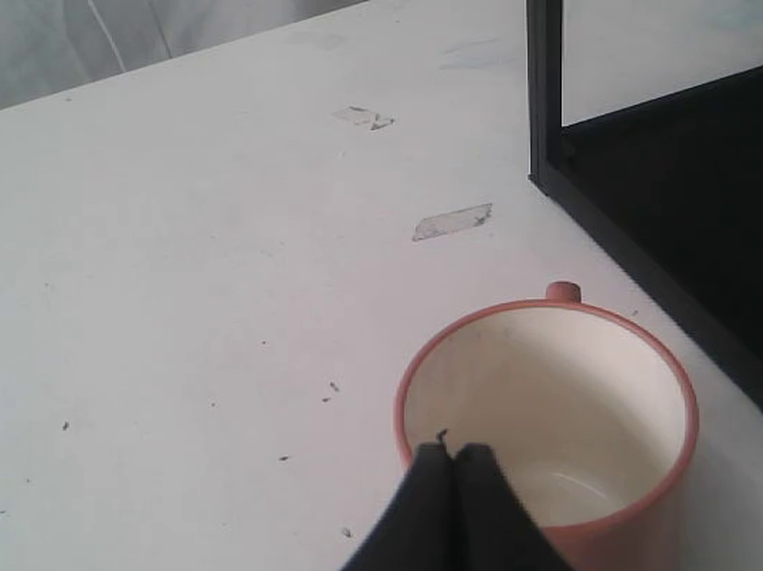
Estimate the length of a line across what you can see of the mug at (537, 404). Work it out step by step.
Real size ≈ 8.1 cm
Edge pixels: (437, 335), (678, 502)
Apparent size = √((678 − 437)² + (502 − 335)²) = 293 px
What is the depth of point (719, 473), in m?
0.265
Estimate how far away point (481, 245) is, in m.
0.393
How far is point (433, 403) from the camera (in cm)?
21.4
